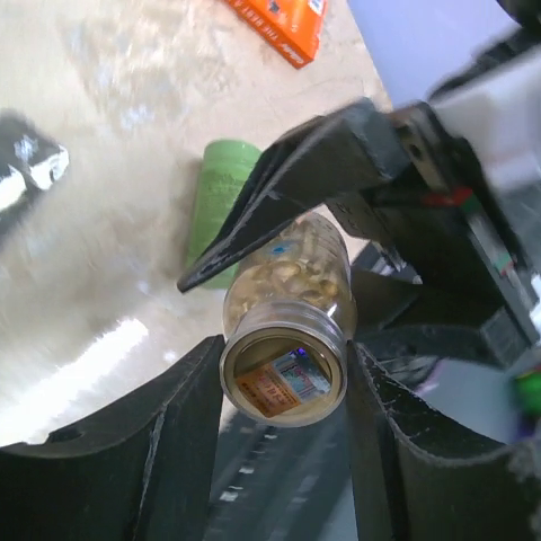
What is the current distance between the fingertips and the bottle at 290,307? Answer in a sentence.
Distance is 1.7 centimetres.
